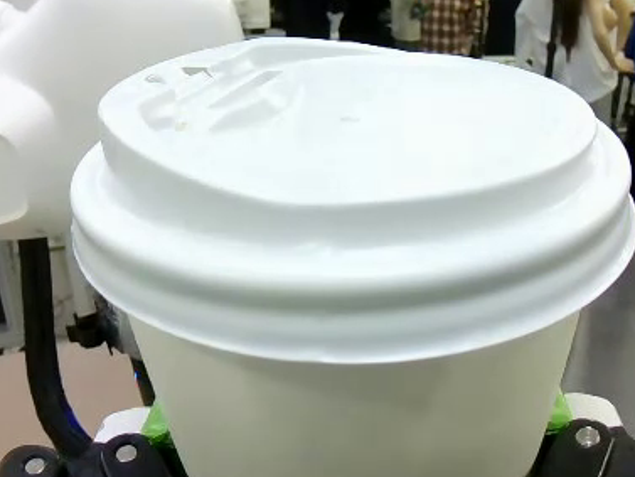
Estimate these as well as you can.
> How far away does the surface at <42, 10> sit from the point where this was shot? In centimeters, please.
21.9cm
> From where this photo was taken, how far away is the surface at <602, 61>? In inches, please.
113.3in
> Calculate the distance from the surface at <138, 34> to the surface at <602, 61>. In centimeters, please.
318.9cm
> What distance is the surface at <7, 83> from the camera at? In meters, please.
0.222m
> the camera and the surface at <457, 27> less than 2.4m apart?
No
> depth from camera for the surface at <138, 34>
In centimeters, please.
22.3cm
